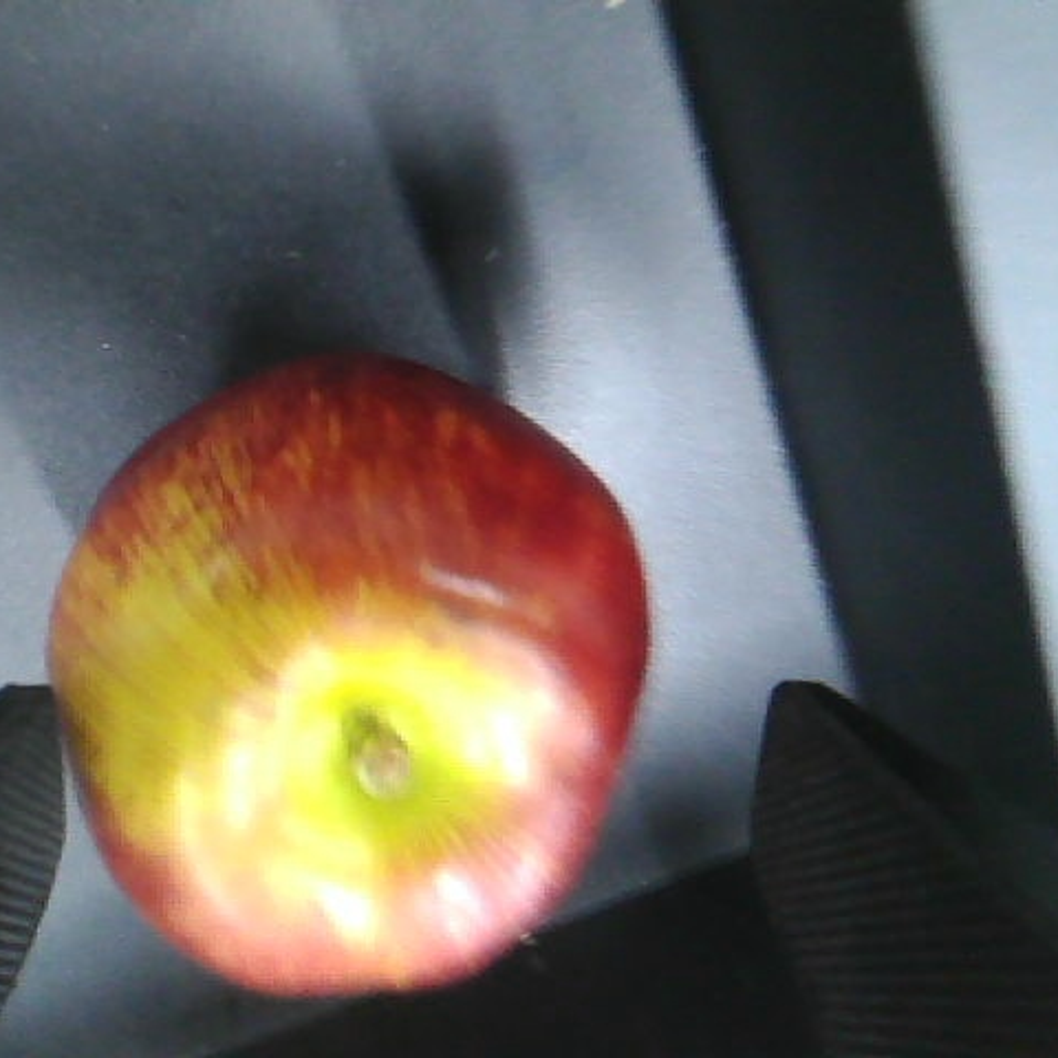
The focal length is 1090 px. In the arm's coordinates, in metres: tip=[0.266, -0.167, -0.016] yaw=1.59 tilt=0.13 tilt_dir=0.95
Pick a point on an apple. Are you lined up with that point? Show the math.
Apple: at (349, 651)
Spot straight below the gripper: (405, 772)
Gap right in the image ≈ -0.007 m
Gap up in the image ≈ 0.018 m
Image right, in the arm's axes = (cos(yaw), sin(yaw)) = (cos(1.59), sin(1.59)) = (-0.019, 1.000)
Image up, in the arm's axes = (-sin(yaw), cos(yaw)) = (-1.000, -0.019)
Move = gap right × image right + gap up × image up = -0.007 × (-0.019, 1.000) + 0.018 × (-1.000, -0.019) = (-0.018, -0.007) m
Goal = tip + move = (0.266, -0.167) + (-0.018, -0.007) = (0.248, -0.174) m
Distance to move = √((-0.018)² + (-0.007)²) = 0.019 m
Lined up (within 0.02 m)? 0.019 < 0.02, so yes
